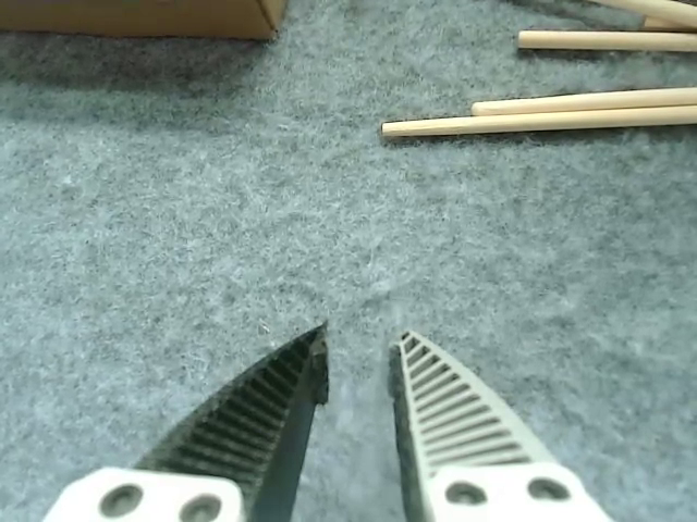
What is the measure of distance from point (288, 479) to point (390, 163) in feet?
0.36

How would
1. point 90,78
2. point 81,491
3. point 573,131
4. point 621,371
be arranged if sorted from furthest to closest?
point 90,78
point 573,131
point 621,371
point 81,491

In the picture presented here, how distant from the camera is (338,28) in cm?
19.0

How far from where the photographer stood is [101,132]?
19.6cm

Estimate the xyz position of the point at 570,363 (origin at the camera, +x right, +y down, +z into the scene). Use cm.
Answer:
(6.5, 3.0, 14.4)

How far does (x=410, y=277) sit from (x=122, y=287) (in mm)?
102

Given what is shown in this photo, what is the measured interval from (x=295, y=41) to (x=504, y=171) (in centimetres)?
9.5

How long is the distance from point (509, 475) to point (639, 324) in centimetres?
9.9

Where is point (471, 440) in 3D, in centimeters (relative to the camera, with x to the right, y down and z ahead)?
(2.0, 2.9, 8.0)

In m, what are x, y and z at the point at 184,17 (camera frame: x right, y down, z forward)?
(-0.063, -0.093, 0.188)

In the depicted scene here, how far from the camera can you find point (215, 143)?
0.608 ft

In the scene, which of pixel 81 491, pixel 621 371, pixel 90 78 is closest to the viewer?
pixel 81 491

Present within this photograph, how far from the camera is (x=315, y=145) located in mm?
178

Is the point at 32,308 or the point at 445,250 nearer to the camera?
the point at 445,250

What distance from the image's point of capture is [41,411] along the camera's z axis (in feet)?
0.56

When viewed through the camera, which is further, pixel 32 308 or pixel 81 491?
pixel 32 308

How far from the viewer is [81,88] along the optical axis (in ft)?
0.67

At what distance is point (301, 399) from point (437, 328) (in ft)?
0.19

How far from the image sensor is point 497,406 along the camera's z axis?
87 millimetres

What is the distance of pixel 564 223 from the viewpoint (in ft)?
0.51

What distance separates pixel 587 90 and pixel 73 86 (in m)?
0.20

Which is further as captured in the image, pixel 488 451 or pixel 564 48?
pixel 564 48

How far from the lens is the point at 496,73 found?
173 mm
